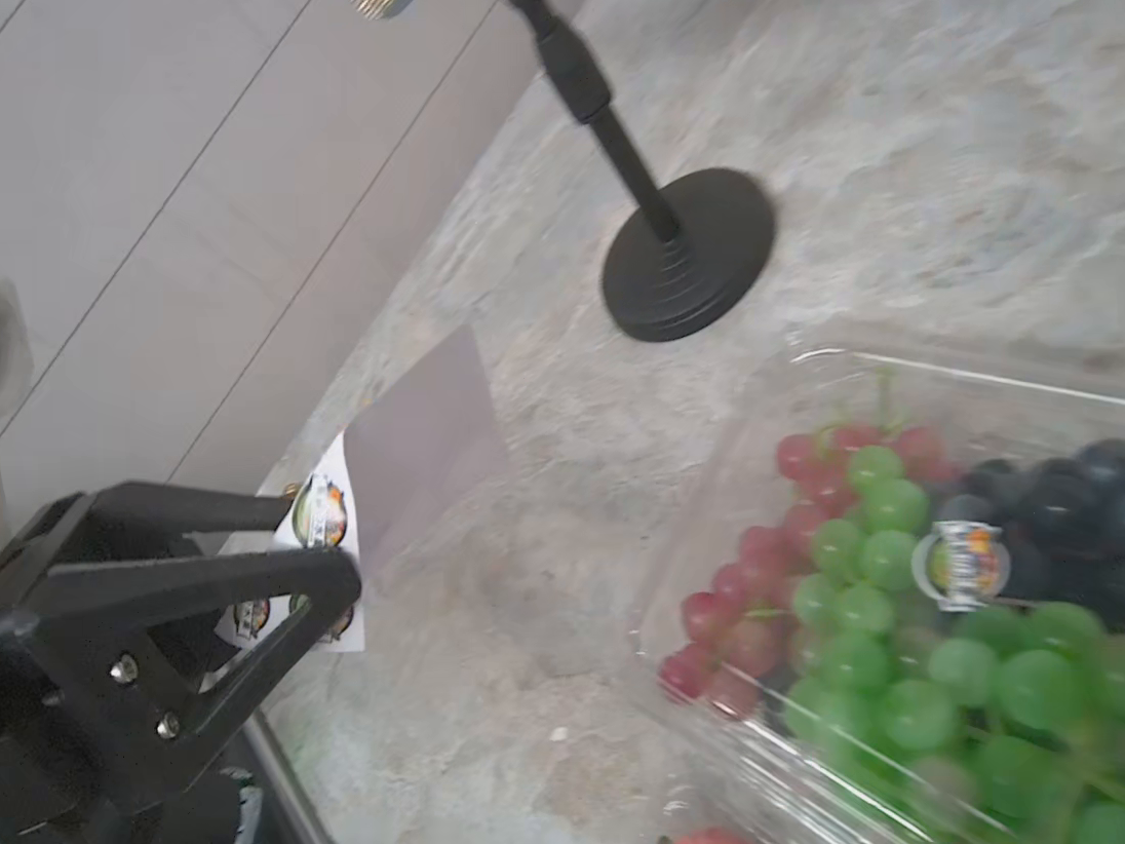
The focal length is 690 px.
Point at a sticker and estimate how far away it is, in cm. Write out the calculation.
Pixel: (962, 565)
Edge pixels: (961, 522), (961, 610)
Span in the image = 610 - 522 = 88 px
Actual span ~ 2.3 cm
Depth = focal length * actual span / span in the image = 690 * 2.3 / 88 = 18.0 cm
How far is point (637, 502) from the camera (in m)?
0.380
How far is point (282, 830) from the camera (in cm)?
41.9
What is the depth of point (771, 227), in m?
0.404
